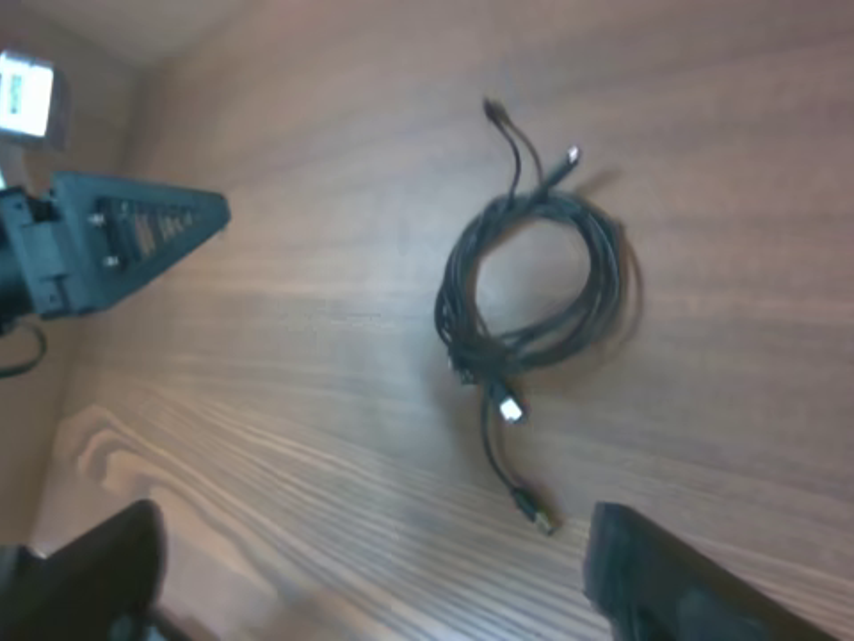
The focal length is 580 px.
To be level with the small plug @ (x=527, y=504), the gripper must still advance 20.7 centimetres.
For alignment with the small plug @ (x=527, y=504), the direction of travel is right.
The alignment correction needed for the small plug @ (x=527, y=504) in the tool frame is 8.7 centimetres to the right and 18.2 centimetres down.
